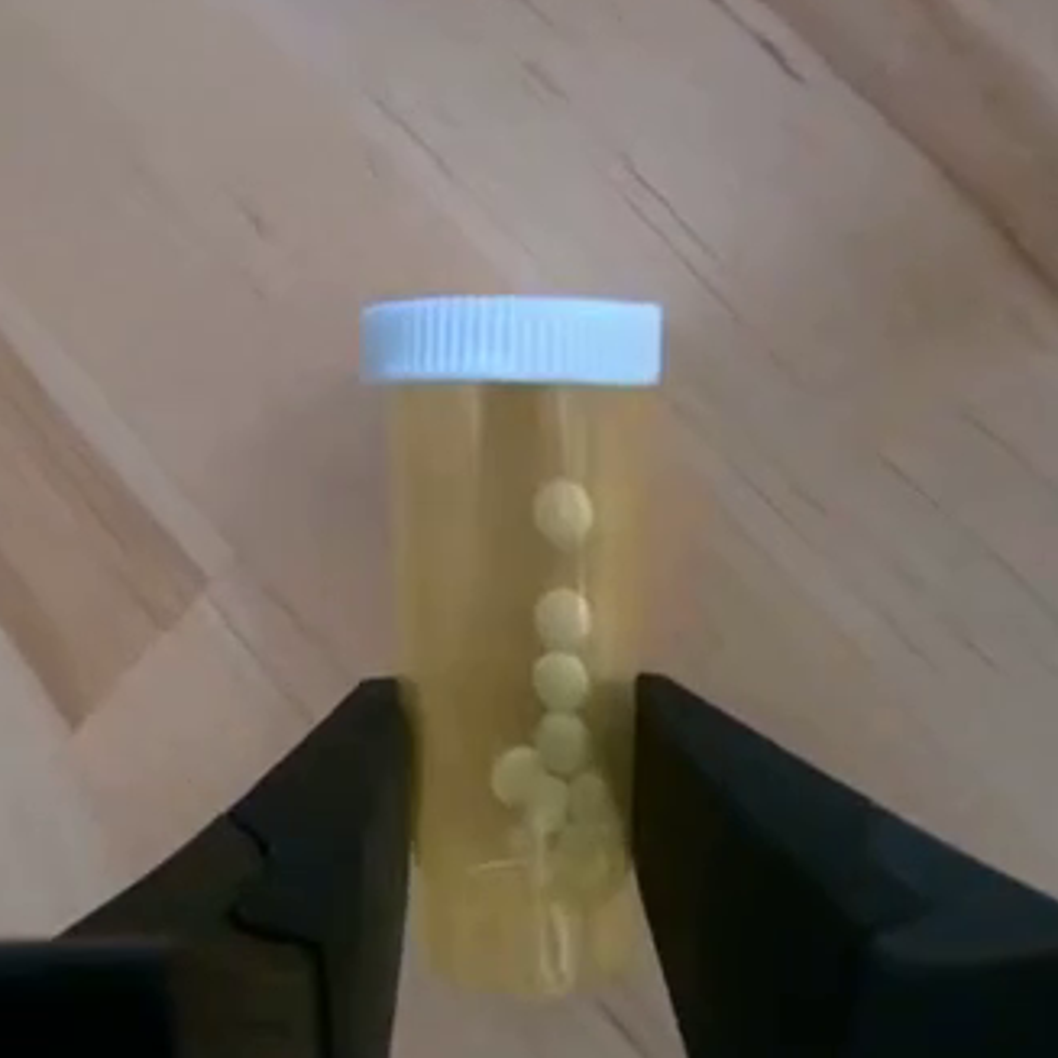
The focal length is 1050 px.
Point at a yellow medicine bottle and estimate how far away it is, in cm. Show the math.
Location: (516, 639)
Edge pixels: (511, 296), (511, 988)
Span in the image = 988 - 296 = 692 px
True span ~ 6.3 cm
Depth = focal length * true span / span in the image = 1050 * 6.3 / 692 = 9.6 cm
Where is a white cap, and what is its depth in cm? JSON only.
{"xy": [512, 344], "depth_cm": 8.8}
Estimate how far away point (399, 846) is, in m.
0.09
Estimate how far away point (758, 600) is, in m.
0.09
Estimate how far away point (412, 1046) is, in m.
0.11
